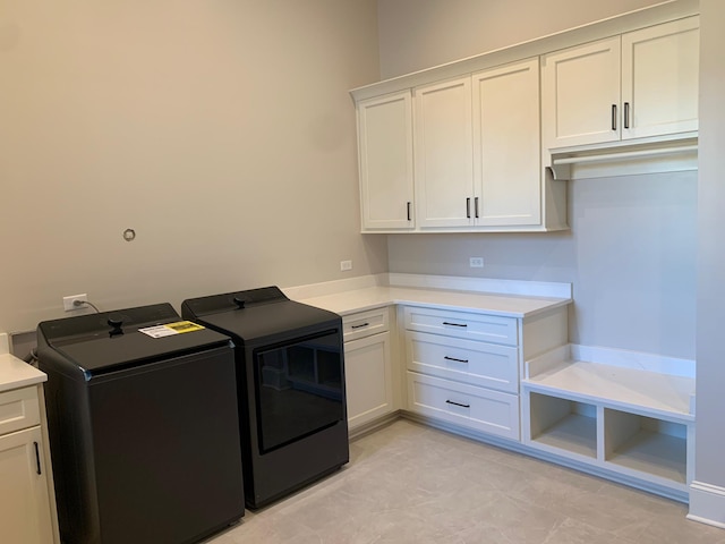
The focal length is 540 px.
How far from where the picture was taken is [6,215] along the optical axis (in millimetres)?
2533

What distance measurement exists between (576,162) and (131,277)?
8.54 feet

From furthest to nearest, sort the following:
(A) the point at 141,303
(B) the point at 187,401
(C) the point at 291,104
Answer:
1. (C) the point at 291,104
2. (A) the point at 141,303
3. (B) the point at 187,401

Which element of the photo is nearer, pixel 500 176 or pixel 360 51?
pixel 500 176

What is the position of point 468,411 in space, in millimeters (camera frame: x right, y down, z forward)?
(663, 876, 3373)

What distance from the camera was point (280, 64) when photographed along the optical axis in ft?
11.9

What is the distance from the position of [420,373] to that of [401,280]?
1.00 meters

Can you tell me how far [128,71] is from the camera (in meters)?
2.92

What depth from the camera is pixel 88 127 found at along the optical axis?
279 cm

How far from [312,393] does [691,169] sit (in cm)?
235

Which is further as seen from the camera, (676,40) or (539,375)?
(539,375)

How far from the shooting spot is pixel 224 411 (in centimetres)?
253

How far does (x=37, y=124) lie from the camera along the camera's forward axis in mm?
2615

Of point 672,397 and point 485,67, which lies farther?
point 485,67

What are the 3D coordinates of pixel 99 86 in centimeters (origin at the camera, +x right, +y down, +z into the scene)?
(-138, -97, 281)

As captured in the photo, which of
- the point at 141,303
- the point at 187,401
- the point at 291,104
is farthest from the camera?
the point at 291,104

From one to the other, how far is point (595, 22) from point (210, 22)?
86.4 inches

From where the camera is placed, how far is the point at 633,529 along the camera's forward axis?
241cm

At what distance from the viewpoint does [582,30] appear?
2.85 metres

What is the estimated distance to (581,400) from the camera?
2844 millimetres

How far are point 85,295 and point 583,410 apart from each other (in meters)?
3.01

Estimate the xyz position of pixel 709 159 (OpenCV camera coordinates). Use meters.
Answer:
(1.46, -0.47, 2.26)

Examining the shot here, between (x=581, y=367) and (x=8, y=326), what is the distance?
3.10 metres
